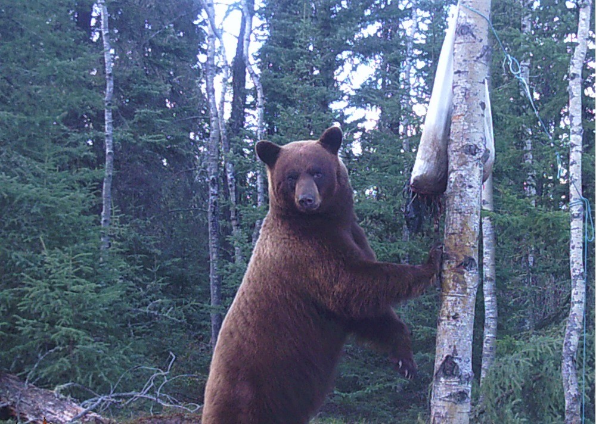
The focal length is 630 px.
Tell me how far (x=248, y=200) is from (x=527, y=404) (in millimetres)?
10100

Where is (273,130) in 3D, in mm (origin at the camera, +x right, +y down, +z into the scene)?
(-681, -2294, 17625)

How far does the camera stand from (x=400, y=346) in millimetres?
4133

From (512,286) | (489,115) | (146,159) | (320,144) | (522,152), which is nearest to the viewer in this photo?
(489,115)

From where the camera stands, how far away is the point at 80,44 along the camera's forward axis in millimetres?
14898

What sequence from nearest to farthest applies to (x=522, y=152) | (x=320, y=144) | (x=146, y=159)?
(x=320, y=144)
(x=522, y=152)
(x=146, y=159)

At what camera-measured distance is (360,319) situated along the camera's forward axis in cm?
405

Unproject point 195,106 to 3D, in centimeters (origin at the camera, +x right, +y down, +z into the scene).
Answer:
(-303, -313, 1852)

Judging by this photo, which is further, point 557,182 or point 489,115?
point 557,182

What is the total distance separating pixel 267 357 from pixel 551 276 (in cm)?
961

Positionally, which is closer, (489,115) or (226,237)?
(489,115)

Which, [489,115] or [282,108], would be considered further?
[282,108]

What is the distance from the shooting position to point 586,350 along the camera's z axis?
344 inches

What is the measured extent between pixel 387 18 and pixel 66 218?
10.4m

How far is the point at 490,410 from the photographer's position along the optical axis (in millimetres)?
8961

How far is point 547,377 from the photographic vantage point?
352 inches

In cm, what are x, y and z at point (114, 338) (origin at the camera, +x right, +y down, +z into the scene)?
(-336, 232, 1143)

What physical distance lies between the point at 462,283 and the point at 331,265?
864 mm

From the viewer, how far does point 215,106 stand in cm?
1609

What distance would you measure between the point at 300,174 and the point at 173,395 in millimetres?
10407

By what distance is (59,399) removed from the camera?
7.96 metres

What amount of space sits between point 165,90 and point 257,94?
2.50 meters

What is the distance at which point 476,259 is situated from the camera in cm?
321
